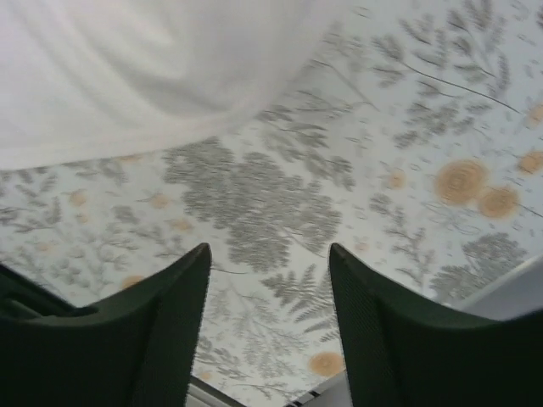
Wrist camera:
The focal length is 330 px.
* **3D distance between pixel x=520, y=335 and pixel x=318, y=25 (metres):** 0.223
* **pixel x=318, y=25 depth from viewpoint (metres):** 0.217
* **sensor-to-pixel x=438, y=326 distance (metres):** 0.057
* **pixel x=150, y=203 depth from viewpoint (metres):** 0.280
